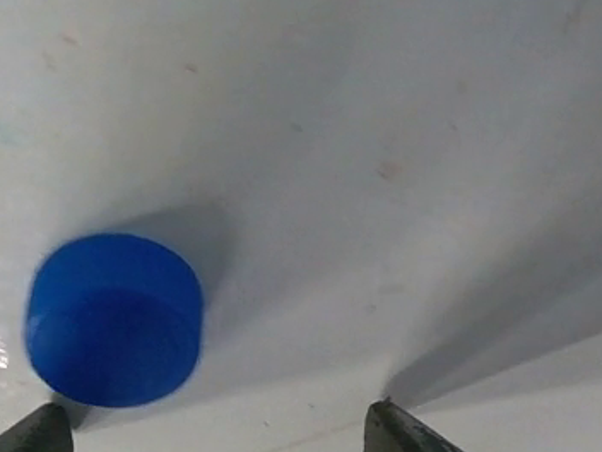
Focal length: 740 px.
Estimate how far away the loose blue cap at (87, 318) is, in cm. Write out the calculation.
Actual span ≈ 2.8 cm
Endpoints: (26, 314), (202, 326)
Apparent span = √((202 − 26)² + (326 − 314)²) = 176 px
Distance from the camera = focal length × actual span ÷ apparent span = 740 × 2.8 ÷ 176 = 11.8 cm
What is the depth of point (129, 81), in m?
0.10
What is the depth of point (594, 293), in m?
0.13
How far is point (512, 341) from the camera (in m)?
0.14
